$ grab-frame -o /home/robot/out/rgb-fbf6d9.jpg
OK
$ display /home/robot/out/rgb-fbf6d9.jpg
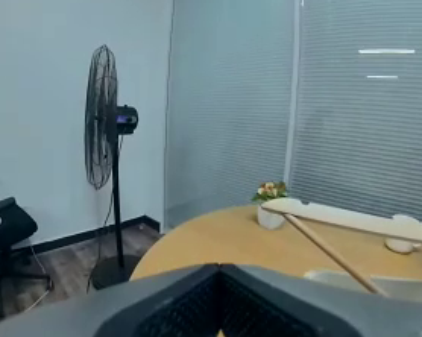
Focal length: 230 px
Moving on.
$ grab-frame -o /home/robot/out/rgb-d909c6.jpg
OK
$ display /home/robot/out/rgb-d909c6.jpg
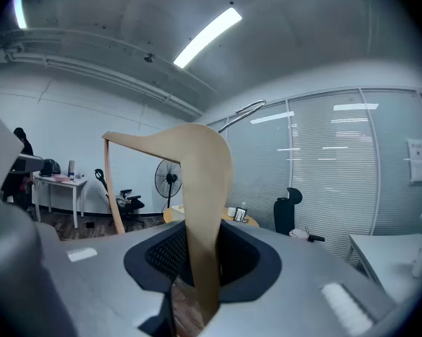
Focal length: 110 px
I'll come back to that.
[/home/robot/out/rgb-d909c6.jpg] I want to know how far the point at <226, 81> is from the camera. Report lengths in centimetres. 208.8 centimeters.
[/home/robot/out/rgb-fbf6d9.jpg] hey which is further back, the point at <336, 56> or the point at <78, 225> The point at <78, 225>.
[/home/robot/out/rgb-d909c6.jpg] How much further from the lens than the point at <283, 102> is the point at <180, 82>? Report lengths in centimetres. 101.0 centimeters.
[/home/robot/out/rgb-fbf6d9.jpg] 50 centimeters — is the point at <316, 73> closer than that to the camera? No.
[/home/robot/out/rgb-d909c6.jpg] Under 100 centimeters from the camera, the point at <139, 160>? No.
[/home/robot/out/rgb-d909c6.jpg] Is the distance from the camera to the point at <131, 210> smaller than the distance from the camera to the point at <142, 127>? Yes.
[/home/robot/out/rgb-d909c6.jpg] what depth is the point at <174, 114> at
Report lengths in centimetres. 257.0 centimeters.
